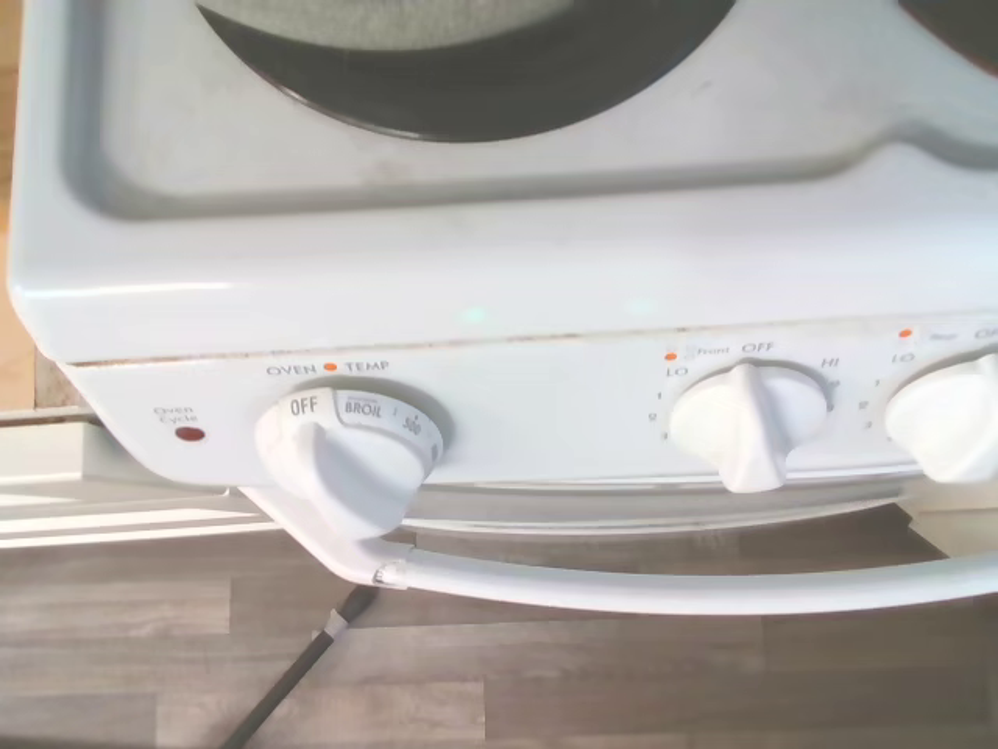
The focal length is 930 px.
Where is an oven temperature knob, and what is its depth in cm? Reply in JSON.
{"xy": [346, 461], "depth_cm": 29.2}
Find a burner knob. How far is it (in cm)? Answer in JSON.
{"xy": [749, 425], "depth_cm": 28.9}
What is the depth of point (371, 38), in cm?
23.6
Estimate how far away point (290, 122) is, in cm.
27.9
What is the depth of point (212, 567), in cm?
119.8
